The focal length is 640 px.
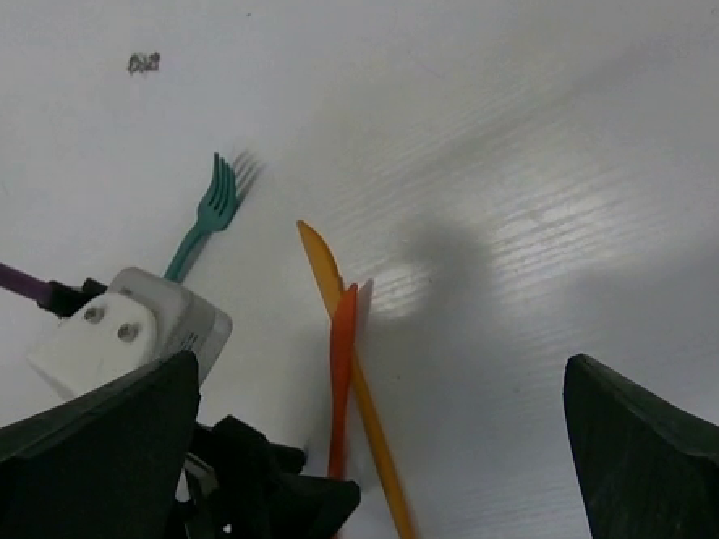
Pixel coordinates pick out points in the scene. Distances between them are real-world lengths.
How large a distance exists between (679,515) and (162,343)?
6.15 inches

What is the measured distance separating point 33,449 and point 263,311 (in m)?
0.27

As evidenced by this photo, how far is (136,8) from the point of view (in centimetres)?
39.2

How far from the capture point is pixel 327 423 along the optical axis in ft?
1.12

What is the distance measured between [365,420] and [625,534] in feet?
0.75

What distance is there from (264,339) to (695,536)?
298 mm

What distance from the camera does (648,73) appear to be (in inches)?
9.43

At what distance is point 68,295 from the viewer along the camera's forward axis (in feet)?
0.71

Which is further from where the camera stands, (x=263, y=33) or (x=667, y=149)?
(x=263, y=33)

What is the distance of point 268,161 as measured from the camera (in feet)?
1.14

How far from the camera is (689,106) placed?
0.23 meters

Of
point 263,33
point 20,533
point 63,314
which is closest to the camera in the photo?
point 20,533

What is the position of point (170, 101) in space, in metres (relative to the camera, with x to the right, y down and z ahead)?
(-0.110, -0.099, 0.383)

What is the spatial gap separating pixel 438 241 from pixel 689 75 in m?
0.12

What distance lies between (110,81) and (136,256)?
11.1 cm

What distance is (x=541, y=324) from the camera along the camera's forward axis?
27.1 cm

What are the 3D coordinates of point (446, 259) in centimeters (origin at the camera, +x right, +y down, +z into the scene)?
(4.0, -0.4, 29.4)

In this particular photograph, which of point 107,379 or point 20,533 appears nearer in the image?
point 20,533

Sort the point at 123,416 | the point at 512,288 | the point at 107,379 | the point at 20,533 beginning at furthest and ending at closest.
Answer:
the point at 512,288, the point at 107,379, the point at 123,416, the point at 20,533

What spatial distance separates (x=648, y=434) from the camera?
9.3cm

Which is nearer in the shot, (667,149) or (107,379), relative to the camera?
(107,379)

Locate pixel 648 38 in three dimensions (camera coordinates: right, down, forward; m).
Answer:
(0.111, -0.089, 0.238)

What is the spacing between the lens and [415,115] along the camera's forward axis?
0.30 m
